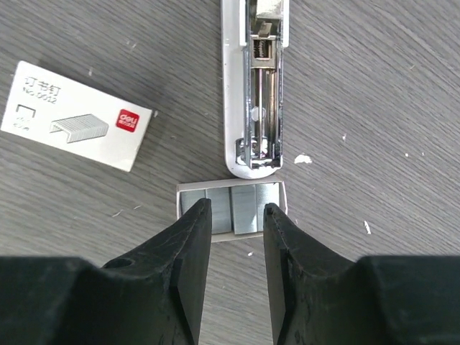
So how far is the stapler at <254, 18> from the small white box at <62, 114> in metres?
0.090 metres

What's the minimum gripper opening that fits around the small white box at <62, 114> in metres?
0.030 metres

